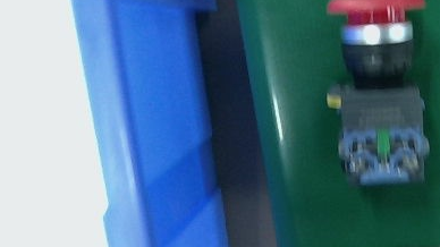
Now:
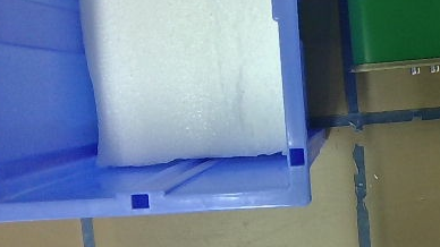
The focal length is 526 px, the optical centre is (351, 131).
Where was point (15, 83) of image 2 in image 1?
out of view
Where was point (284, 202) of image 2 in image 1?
out of view
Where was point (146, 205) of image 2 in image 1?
out of view
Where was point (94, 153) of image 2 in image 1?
out of view
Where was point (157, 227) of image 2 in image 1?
out of view
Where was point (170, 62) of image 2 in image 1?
[31, 237]
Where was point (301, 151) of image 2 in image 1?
out of view
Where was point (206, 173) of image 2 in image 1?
out of view
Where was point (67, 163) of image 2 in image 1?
out of view
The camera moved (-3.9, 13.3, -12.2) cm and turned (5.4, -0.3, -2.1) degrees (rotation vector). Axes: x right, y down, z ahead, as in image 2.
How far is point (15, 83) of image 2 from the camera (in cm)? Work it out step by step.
In image 1: out of view, so can't triangulate
Depth ≈ 33.8 cm
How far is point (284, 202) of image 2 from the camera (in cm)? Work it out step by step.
In image 1: out of view, so can't triangulate
Depth ≈ 30.7 cm
